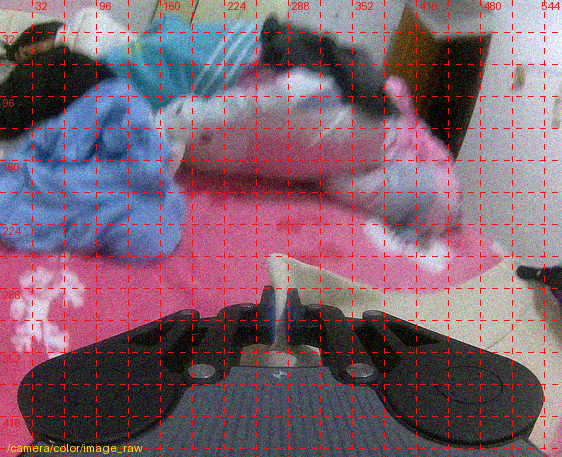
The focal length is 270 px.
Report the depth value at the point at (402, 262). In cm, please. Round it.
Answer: about 42 cm
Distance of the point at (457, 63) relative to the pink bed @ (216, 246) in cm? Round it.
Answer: about 283 cm
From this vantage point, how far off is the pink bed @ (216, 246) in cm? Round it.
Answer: about 31 cm
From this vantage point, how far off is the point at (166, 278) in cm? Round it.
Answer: about 23 cm
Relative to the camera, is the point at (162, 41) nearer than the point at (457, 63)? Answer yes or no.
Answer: yes
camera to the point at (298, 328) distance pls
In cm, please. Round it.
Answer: about 10 cm
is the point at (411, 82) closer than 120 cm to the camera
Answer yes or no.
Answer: no
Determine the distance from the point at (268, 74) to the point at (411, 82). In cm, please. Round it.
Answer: about 231 cm
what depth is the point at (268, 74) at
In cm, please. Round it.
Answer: about 50 cm
